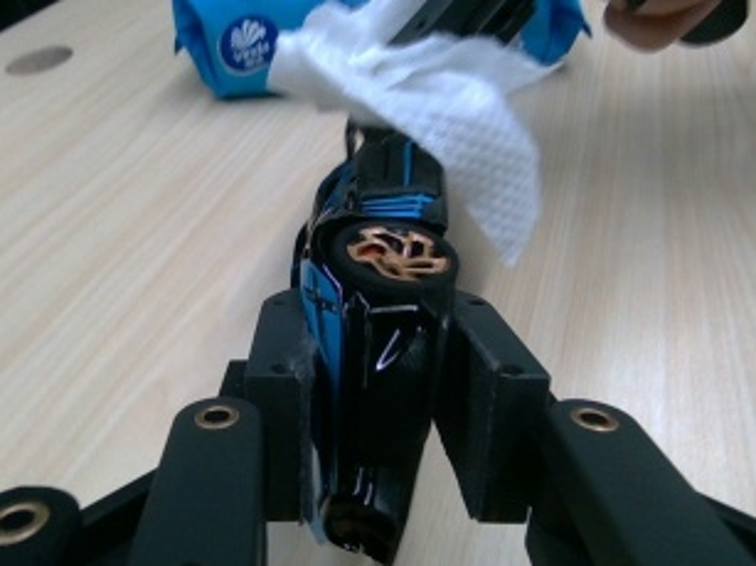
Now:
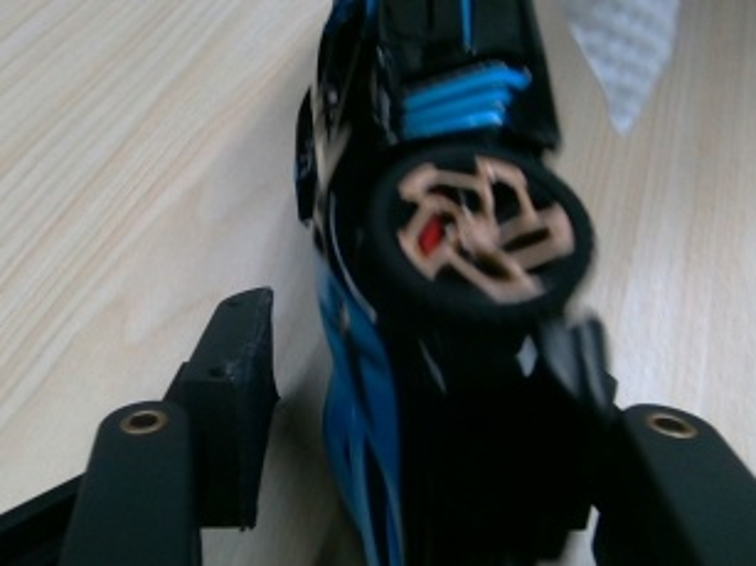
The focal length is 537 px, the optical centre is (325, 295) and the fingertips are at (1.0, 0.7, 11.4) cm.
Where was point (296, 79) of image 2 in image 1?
[294, 220]
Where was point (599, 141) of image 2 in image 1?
[497, 274]
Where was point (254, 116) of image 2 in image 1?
[260, 249]
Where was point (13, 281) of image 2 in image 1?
[85, 369]
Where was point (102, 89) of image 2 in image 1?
[148, 229]
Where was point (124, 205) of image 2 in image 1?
[165, 313]
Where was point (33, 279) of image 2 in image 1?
[99, 367]
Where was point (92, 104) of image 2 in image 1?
[141, 240]
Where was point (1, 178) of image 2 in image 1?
[75, 295]
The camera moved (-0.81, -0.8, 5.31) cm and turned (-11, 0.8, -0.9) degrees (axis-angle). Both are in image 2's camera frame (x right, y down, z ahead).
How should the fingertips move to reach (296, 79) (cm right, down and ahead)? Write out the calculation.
In image 1: (294, 220)
Lens distortion: small
With the camera's turn undone = (294, 220) rotated by (11, -0.8, 0.9) degrees = (287, 110)
Shift in y = 110 - 79 = 31 px
Pixels from centre = 110 - 295 = -185 px
Depth = (focal length * move down - pixels from centre * move ahead) / shift = (537 * (-0.8) - (-185) * 5.31) / 31 = (-429.6 - (-982.35)) / 31 = 552.75 / 31 = 17.8 cm
Right of the camera = (x - centre x) * depth / focal length = (296 - 325) * 17.8 / 537 = -1.0 cm
Down from the camera = (y - centre y) * depth / focal length = (79 - 295) * 17.8 / 537 = -7.2 cm
From the fingertips = (right, down, depth) - fingertips = (-1.0, -7.2, 17.8) - (1.0, 0.7, 11.4) = (-2.0, -7.9, 6.4) cm
If I closed now, would that point be between the fingertips? no
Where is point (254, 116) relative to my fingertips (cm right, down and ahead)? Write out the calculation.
In image 1: (260, 249)
Lens distortion: small
With the camera's turn undone = (260, 249) rotated by (11, -0.8, 0.9) degrees = (251, 141)
Shift in y = 141 - 116 = 25 px
Pixels from centre = 141 - 295 = -154 px
Depth = (focal length * move down - pixels from centre * move ahead) / shift = (537 * (-0.8) - (-154) * 5.31) / 25 = (-429.6 - (-817.74)) / 25 = 388.14 / 25 = 15.5 cm
Right of the camera = (x - centre x) * depth / focal length = (254 - 325) * 15.5 / 537 = -2.0 cm
Down from the camera = (y - centre y) * depth / focal length = (116 - 295) * 15.5 / 537 = -5.2 cm
From the fingertips = (right, down, depth) - fingertips = (-2.0, -5.2, 15.5) - (1.0, 0.7, 11.4) = (-3.0, -5.9, 4.1) cm
If I closed now, would that point be between the fingertips? no
